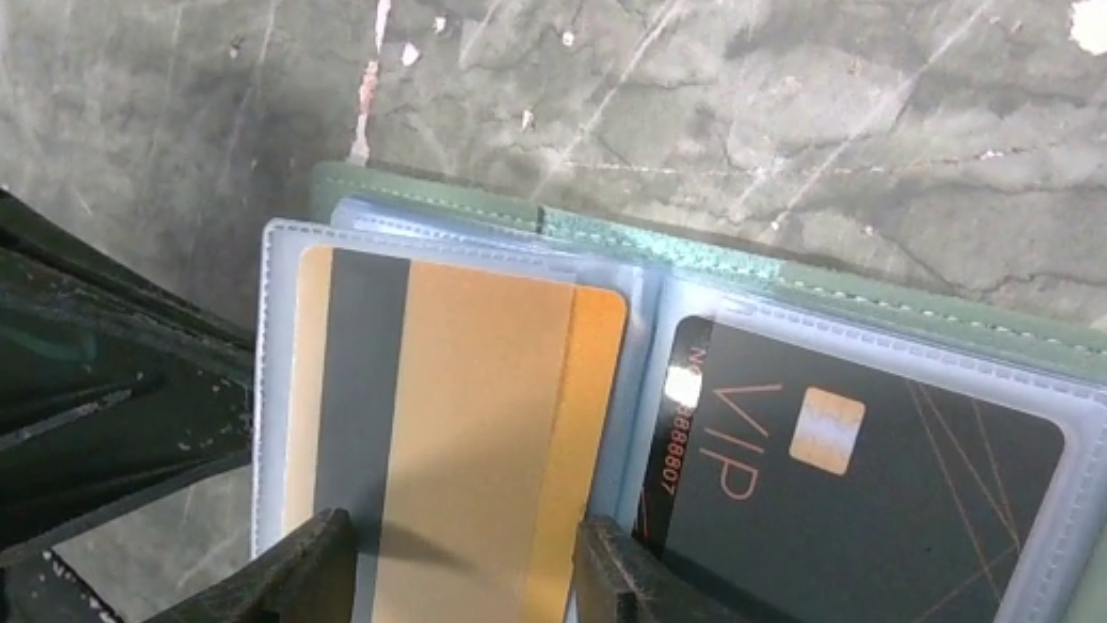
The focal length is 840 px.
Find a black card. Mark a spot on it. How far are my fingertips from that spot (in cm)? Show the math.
Where the fingertips would meet: pixel (478, 524), depth ≈ 14.9 cm
Black card: pixel (867, 498), depth ≈ 11.7 cm
Ahead = object depth − fingertip depth = 11.7 − 14.9 = -3.2 cm
Right of the fingertips ≈ 5.5 cm
Down from the fingertips ≈ -0.7 cm
Total distance = √(ahead² + right² + down²) = √((-3.2)² + 5.5² + (-0.7)²) = 6.4 cm
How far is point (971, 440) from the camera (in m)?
0.107
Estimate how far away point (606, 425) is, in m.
0.142
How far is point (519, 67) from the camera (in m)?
0.148
